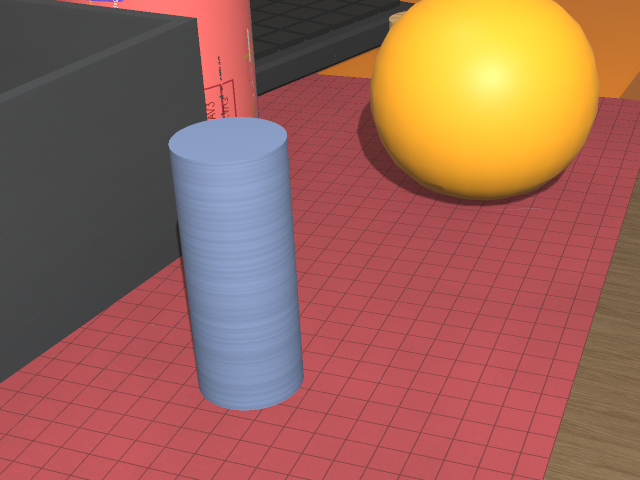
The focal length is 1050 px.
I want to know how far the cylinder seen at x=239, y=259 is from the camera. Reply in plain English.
Roughly 25.2 centimetres.
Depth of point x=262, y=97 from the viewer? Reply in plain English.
Looks like 48.4 centimetres.
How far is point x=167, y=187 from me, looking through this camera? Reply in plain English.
Somewhere near 33.6 centimetres.
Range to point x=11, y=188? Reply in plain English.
It's roughly 27.8 centimetres from the lens.
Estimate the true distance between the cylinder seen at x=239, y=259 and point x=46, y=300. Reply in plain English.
Best guess: 7.5 centimetres.
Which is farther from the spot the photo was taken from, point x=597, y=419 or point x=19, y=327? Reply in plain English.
The farther one is point x=597, y=419.
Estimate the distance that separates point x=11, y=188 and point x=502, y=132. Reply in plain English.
It's about 15.2 centimetres.
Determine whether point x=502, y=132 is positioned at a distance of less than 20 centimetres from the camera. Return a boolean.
False
